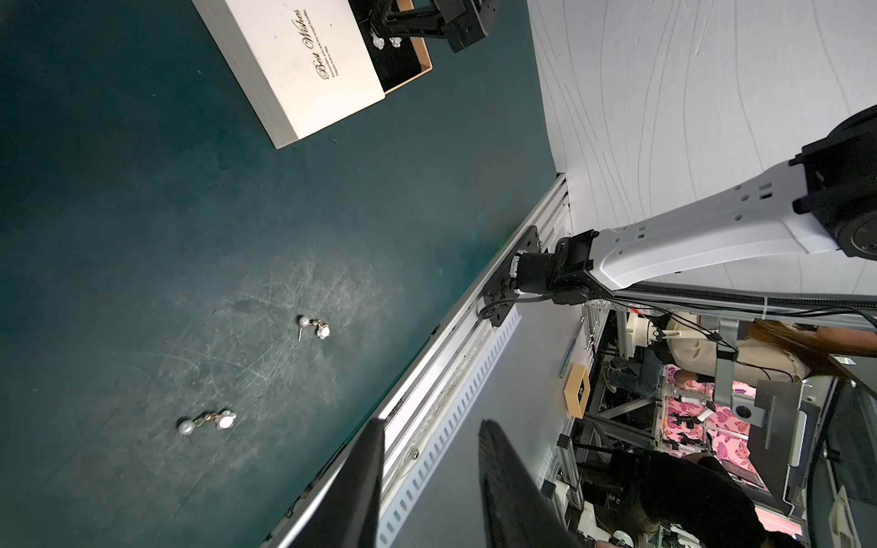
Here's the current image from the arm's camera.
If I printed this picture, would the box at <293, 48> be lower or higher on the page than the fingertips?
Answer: higher
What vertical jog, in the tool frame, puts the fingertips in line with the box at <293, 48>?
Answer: 4.5 in up
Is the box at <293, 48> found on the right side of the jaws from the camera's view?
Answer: no
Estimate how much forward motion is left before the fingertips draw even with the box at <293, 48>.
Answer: 6.9 in
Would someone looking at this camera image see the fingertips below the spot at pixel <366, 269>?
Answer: yes
